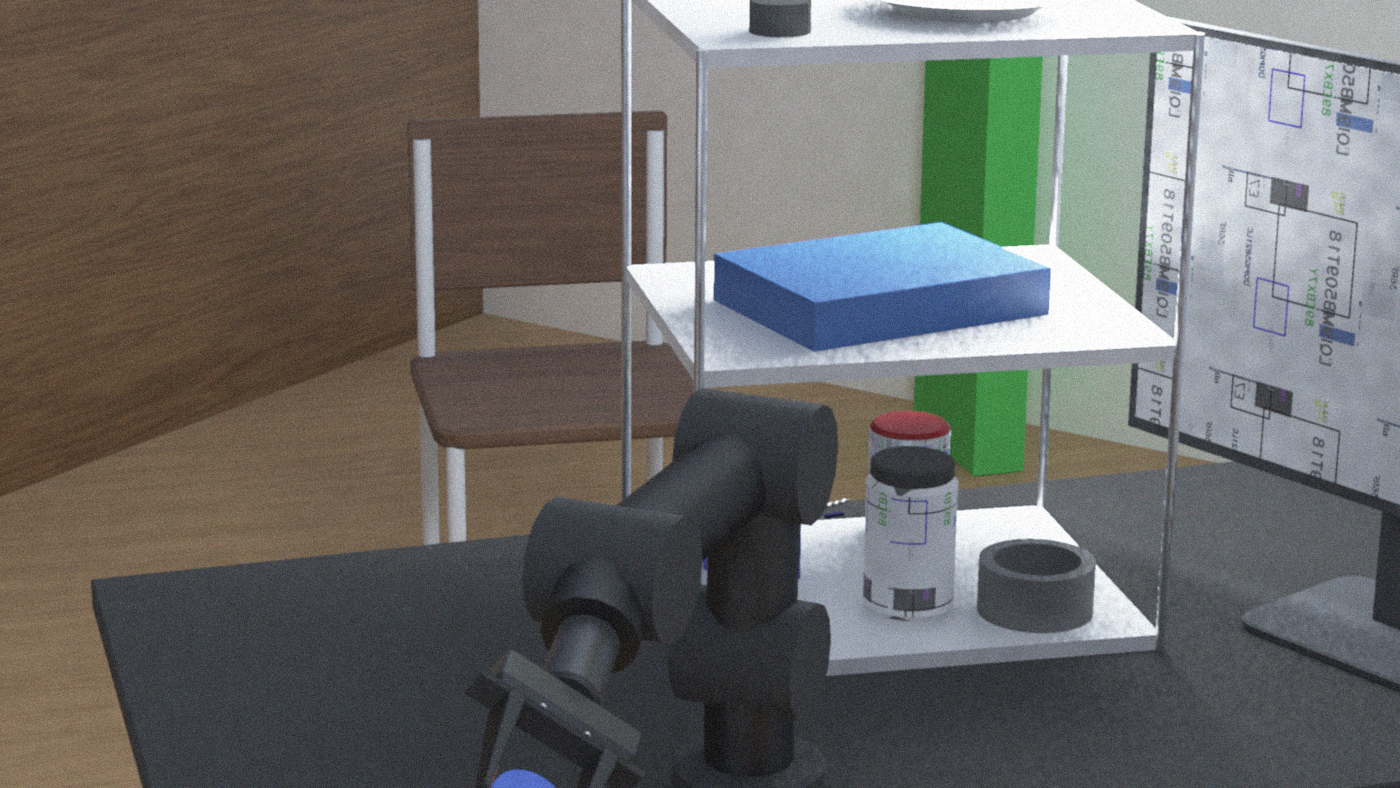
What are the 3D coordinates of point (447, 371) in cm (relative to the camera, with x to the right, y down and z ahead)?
(-40.6, -3.6, 447.4)

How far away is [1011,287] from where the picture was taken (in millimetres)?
2337

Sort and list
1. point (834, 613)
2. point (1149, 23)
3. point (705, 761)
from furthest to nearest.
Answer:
point (834, 613)
point (1149, 23)
point (705, 761)

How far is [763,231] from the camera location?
592.2cm

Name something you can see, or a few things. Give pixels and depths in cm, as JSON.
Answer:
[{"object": "box", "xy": [880, 286], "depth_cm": 229.1}, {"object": "jar", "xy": [910, 533], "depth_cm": 235.9}]

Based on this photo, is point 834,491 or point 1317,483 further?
point 834,491

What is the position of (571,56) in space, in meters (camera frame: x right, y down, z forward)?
(-0.281, -0.738, 6.083)

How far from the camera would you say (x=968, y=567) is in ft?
8.234

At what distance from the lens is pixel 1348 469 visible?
2387mm

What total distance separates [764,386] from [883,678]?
11.829 ft

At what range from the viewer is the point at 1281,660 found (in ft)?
7.714

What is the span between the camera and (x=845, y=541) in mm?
2569

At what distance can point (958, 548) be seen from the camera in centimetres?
255.4

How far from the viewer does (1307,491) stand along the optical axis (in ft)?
9.016

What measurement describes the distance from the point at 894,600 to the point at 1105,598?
199 mm

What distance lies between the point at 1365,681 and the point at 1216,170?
46.3 centimetres

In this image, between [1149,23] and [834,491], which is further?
[834,491]

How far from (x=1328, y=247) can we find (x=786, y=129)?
11.515 ft
